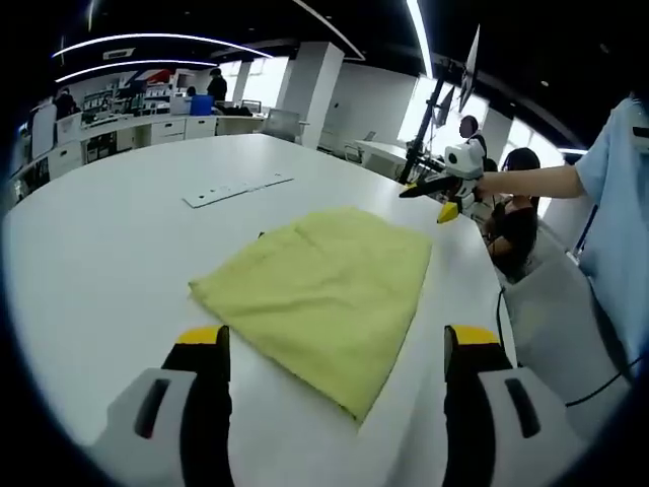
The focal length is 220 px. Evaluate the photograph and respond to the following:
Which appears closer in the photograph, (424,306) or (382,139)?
(424,306)

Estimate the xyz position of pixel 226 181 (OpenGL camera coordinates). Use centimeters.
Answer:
(-23.8, 12.4, -41.7)

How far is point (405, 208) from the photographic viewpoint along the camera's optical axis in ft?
1.902

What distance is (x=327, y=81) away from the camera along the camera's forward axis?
3.635m

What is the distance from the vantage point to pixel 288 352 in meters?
0.162

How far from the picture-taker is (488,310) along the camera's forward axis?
27.9 cm

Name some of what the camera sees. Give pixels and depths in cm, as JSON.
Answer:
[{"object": "strip", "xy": [238, 189], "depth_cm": 39.7}, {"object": "garment", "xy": [325, 288], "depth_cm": 24.0}]

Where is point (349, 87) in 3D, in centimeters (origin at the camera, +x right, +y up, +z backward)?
(35.7, 364.0, -428.2)

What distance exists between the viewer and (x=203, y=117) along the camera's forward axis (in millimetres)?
1694

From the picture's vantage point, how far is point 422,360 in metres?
0.185

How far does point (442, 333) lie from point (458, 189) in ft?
0.925

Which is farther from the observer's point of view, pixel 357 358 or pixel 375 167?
pixel 375 167

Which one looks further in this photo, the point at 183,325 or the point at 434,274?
the point at 434,274

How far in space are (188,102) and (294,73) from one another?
2767mm

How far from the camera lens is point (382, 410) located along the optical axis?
0.133m

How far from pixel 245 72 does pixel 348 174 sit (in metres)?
6.401

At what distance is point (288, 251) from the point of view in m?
0.273

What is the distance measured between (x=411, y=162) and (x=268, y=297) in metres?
1.048
